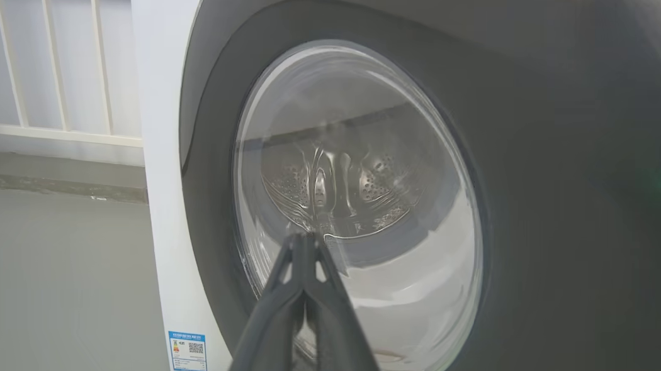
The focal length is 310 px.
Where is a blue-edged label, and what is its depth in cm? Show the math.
Location: (188, 344)
Opposite edges: (171, 352), (206, 352)
Span in pixels = 206 - 171 = 35 px
Physical span ≈ 6.3 cm
Distance from the camera = focal length · physical span / span in pixels = 310 · 6.3 / 35 = 55.8 cm
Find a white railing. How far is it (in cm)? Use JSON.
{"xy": [65, 134], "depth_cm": 115.9}
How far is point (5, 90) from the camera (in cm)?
110.0
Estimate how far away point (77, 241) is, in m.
0.96
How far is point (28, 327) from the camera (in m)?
0.65
